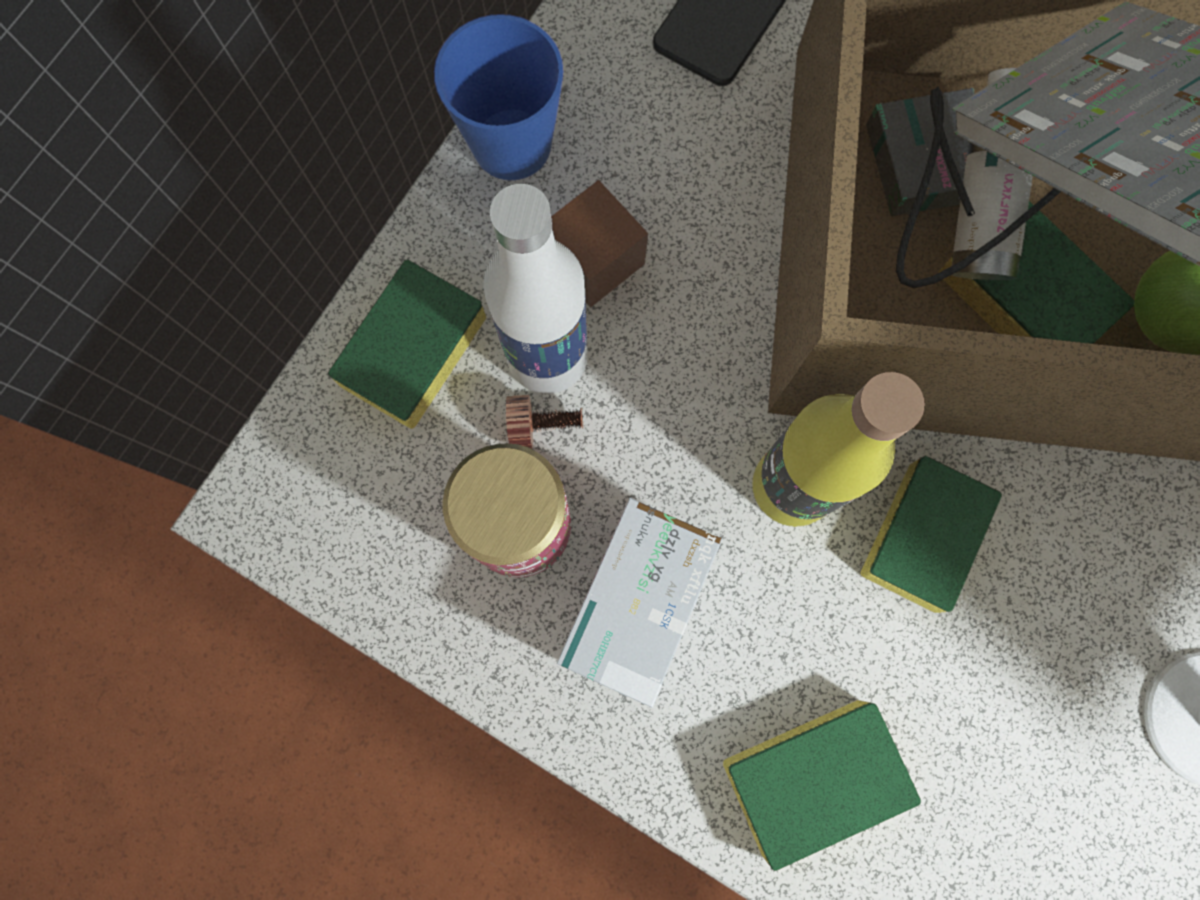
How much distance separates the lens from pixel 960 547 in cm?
62.4

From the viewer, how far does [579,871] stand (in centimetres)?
148.3

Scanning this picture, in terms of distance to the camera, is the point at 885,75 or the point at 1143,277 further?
the point at 885,75

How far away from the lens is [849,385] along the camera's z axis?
58.7 cm

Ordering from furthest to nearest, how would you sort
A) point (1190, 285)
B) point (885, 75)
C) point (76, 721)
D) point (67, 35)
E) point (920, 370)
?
1. point (76, 721)
2. point (885, 75)
3. point (67, 35)
4. point (1190, 285)
5. point (920, 370)

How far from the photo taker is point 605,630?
571 mm

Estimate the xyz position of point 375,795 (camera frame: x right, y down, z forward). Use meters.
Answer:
(-0.367, 0.565, 1.508)

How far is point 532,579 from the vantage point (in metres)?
0.650

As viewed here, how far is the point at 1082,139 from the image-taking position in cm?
53.3

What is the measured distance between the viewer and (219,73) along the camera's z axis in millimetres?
795

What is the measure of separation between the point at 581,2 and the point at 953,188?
0.331 metres

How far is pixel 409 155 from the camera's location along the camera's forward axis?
118.8 cm

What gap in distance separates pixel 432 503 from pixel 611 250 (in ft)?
0.721

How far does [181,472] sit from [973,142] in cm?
92.1

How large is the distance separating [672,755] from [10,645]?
1.408 metres

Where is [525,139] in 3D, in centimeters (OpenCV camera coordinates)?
(-5.2, -21.7, 64.5)
